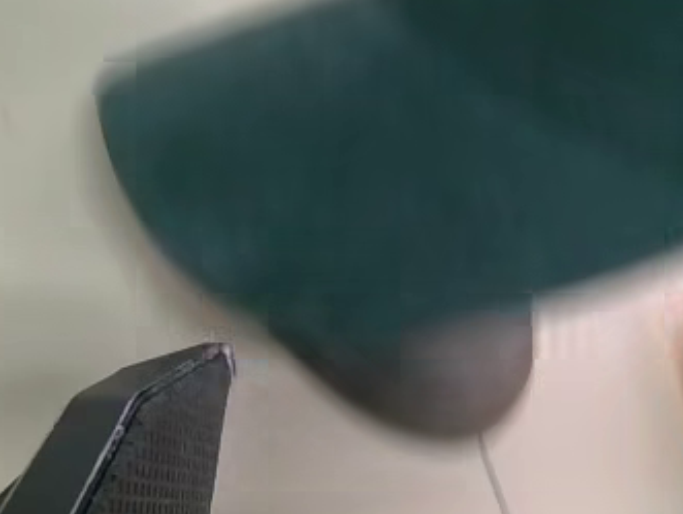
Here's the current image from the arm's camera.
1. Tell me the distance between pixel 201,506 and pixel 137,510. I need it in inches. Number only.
0.7
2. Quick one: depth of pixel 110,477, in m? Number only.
0.067
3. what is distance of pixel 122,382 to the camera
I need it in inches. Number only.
3.3
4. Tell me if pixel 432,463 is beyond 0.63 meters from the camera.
no
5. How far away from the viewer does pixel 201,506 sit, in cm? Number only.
8.8
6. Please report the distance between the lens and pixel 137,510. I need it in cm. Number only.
7.1
